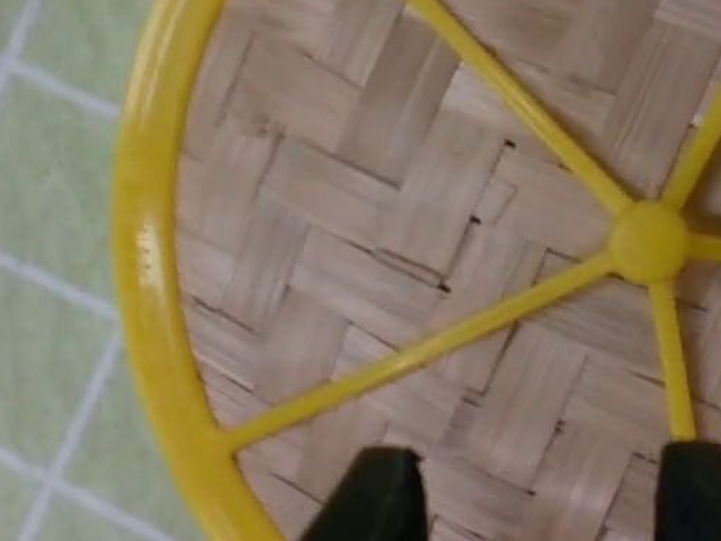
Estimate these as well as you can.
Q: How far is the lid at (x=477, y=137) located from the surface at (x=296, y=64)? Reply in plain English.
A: Best guess: 1.6 inches.
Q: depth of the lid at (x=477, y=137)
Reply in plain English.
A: 9.5 inches or so.
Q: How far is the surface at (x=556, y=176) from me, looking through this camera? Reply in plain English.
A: 9.3 inches, roughly.
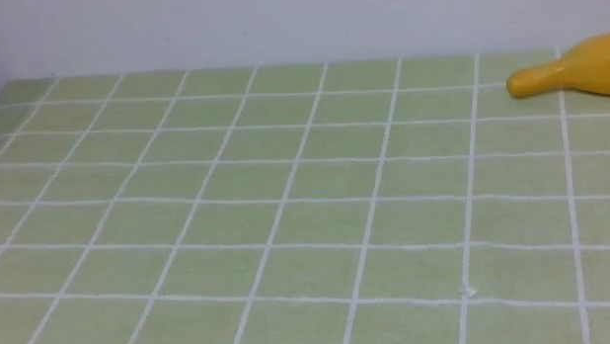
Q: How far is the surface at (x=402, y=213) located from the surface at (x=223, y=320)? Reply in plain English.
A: Best guess: 4.1 inches.
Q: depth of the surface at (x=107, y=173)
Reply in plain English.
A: 19.3 inches or so.
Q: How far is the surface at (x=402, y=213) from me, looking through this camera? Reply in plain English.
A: 16.7 inches, roughly.
